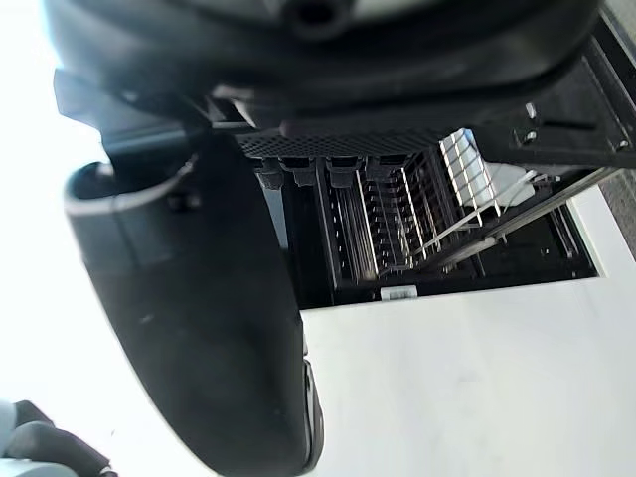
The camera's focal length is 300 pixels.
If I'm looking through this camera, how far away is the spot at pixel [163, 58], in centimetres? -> 4.3 centimetres
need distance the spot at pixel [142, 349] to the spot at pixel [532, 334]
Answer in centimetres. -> 54.7 centimetres
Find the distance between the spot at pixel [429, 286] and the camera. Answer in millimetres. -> 449 millimetres
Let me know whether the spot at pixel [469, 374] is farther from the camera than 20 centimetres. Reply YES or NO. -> YES
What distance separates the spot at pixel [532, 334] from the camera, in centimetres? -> 45.4 centimetres
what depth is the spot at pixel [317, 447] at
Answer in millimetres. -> 89 millimetres
